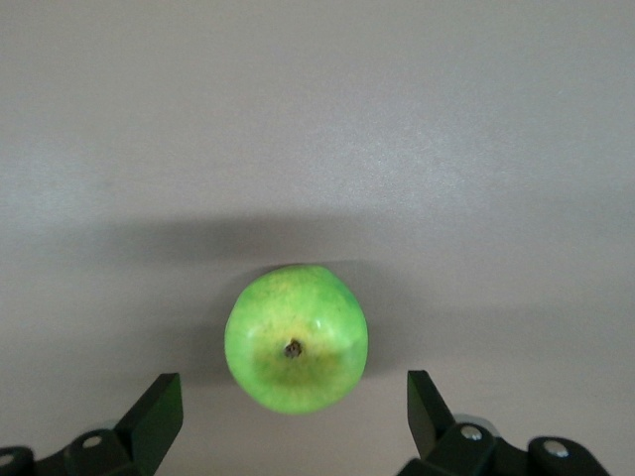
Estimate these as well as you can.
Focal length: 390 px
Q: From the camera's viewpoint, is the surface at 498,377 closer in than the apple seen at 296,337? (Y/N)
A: N
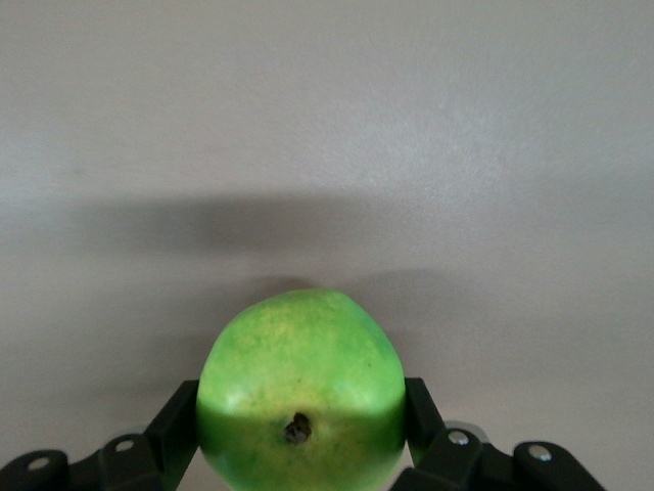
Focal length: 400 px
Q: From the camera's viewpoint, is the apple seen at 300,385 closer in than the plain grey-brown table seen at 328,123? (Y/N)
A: Y
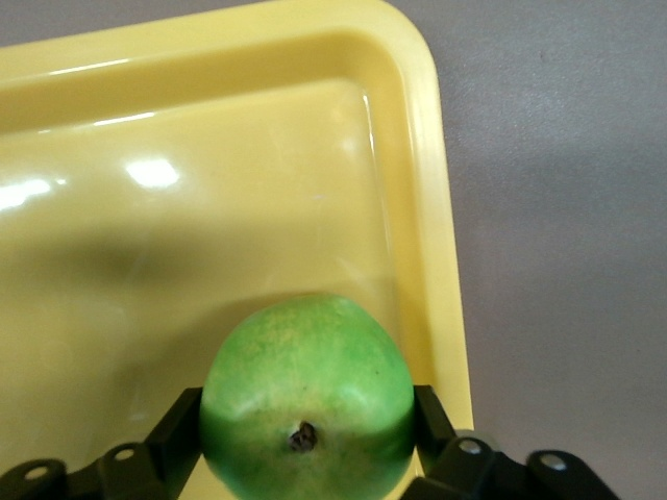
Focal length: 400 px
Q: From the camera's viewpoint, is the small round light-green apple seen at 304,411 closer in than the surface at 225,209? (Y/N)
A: Y
